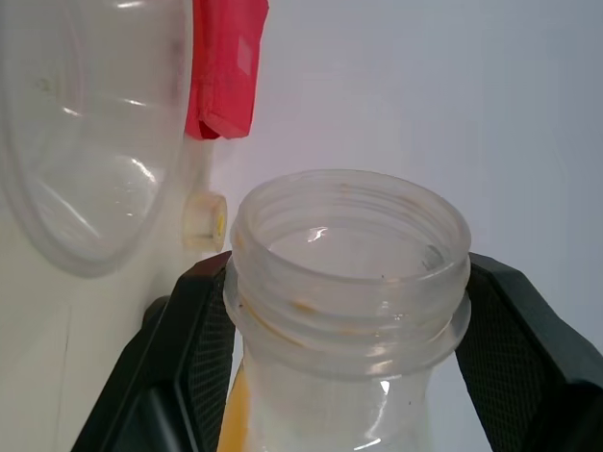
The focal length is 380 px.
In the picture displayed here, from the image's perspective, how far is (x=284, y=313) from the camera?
72mm

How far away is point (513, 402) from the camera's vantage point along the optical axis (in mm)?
66

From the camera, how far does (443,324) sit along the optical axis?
0.075 meters

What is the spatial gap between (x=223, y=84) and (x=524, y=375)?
500 mm

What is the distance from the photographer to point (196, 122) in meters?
0.478

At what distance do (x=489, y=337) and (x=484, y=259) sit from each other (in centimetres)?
1.8

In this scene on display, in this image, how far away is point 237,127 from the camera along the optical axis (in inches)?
22.64

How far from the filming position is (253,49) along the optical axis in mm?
601

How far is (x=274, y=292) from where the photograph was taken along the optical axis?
72 millimetres

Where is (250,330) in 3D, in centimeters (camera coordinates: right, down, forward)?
(-1.0, 2.1, 7.4)

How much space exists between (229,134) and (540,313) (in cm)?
54.8

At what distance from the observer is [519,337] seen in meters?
0.065

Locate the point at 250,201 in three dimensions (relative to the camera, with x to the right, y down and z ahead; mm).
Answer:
(-13, -6, 93)

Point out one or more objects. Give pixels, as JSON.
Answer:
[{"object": "clear jar", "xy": [351, 285]}]
